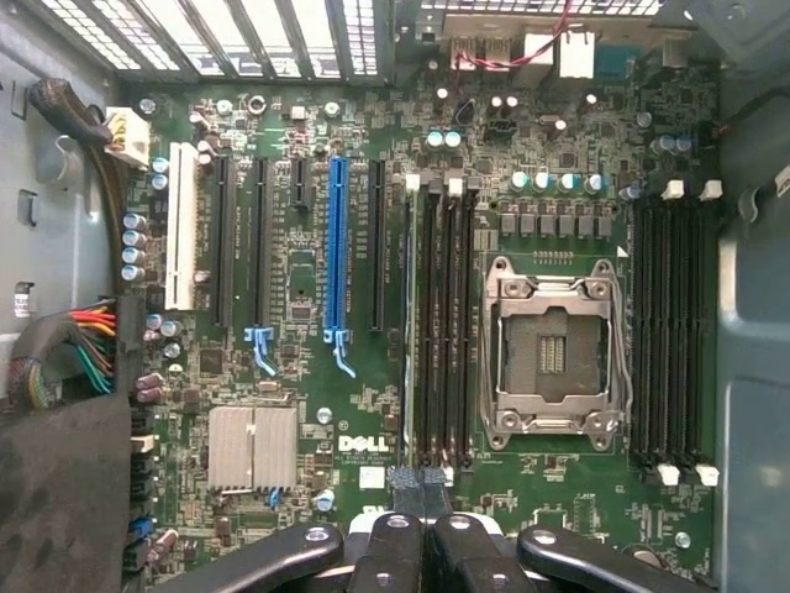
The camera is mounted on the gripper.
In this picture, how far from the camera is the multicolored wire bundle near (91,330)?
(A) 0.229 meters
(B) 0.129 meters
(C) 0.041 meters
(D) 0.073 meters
A
